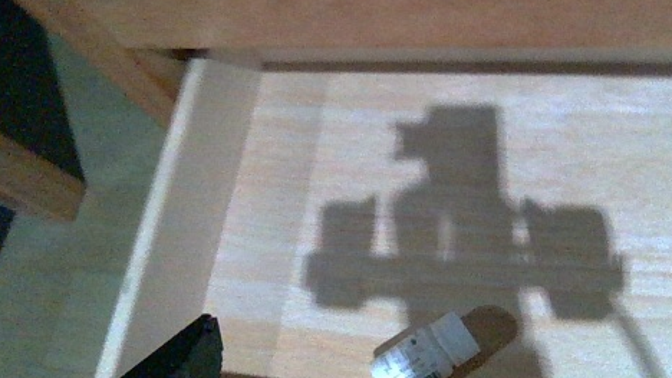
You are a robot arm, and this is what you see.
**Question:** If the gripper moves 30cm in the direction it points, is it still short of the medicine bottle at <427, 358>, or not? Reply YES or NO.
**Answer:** NO.

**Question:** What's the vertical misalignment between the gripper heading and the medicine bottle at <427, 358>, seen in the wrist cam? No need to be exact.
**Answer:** Down: 15cm.

